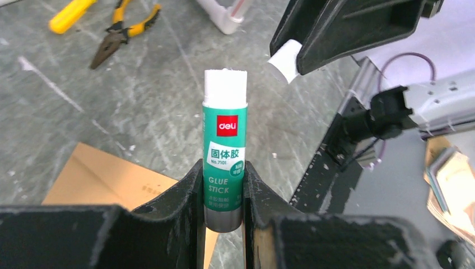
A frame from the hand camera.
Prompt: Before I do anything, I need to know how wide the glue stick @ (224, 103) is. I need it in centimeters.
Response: 1.8 centimeters or so.

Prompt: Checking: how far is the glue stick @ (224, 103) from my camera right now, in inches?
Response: 3.7 inches, roughly.

